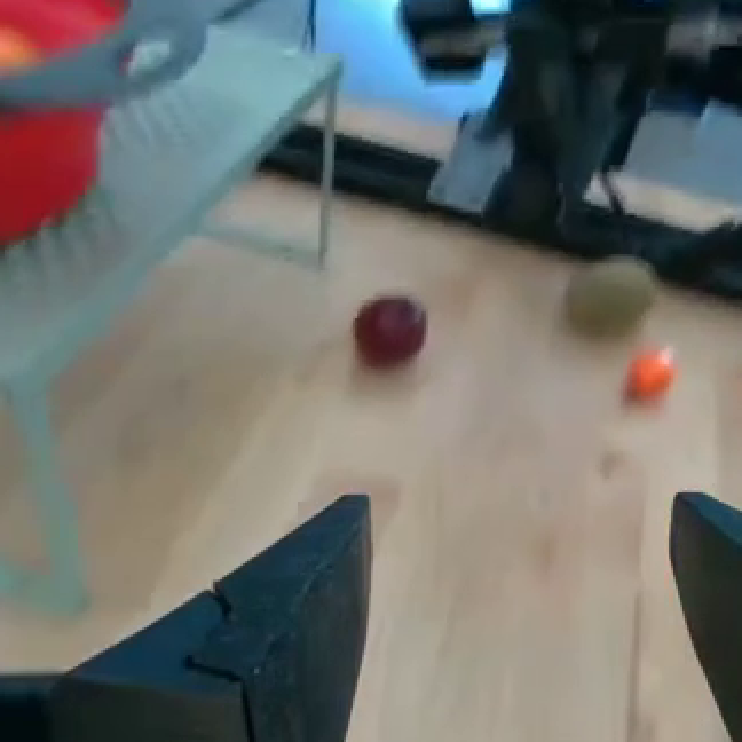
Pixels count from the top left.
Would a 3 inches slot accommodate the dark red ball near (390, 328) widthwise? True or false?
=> true
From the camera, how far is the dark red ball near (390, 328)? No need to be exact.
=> 18 inches
